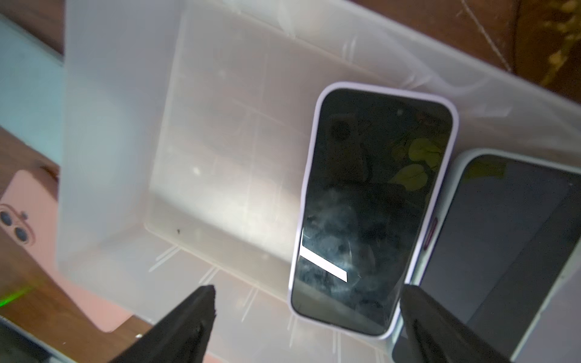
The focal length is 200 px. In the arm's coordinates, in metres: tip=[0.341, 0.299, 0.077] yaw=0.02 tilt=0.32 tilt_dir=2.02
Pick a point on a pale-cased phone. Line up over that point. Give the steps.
Pale-cased phone: at (503, 245)
Going straight down, the gripper lands at: (305, 250)
Error right in the image ≈ 0.117 m
Error up in the image ≈ 0.011 m
Image right, in the arm's axes = (cos(yaw), sin(yaw)) = (cos(0.02), sin(0.02)) = (1.000, 0.020)
Image up, in the arm's axes = (-sin(yaw), cos(yaw)) = (-0.020, 1.000)
Move = error right · image right + error up · image up = 0.117 · (1.000, 0.020) + 0.011 · (-0.020, 1.000) = (0.117, 0.013) m
New position = tip + move = (0.341, 0.299) + (0.117, 0.013) = (0.458, 0.312) m
Distance to move = √(0.117² + 0.013²) = 0.118 m
Lined up before the move (within 0.02 m)? 0.118 ≥ 0.02, so no
